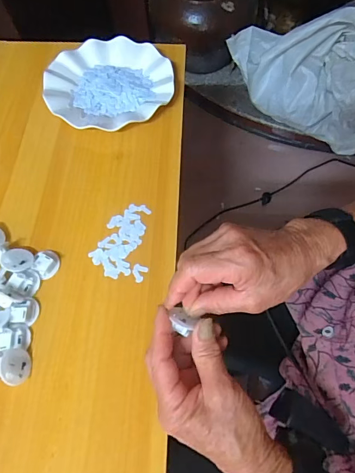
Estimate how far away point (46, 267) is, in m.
0.43
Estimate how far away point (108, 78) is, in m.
0.56
